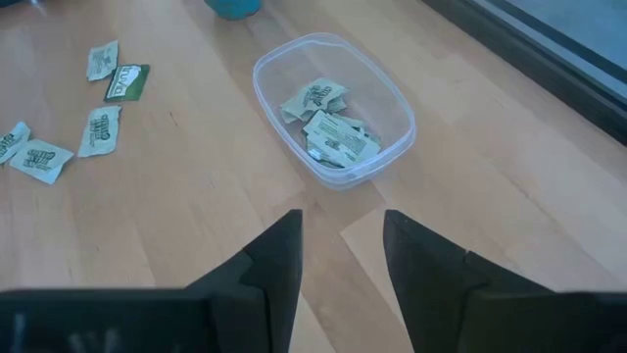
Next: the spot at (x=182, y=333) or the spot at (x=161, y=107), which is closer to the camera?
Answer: the spot at (x=182, y=333)
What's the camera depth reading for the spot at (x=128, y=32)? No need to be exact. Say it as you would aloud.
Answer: forty centimetres
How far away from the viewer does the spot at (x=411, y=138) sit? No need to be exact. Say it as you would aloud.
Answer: twenty-four centimetres
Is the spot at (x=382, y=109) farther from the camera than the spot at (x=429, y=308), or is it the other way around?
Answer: the spot at (x=382, y=109)
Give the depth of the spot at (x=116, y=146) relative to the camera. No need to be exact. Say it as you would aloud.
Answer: thirty-one centimetres
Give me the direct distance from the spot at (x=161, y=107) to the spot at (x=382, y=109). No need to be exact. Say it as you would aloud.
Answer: twenty-three centimetres
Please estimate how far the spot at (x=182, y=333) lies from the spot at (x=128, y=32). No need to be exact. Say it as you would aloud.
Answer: forty-seven centimetres
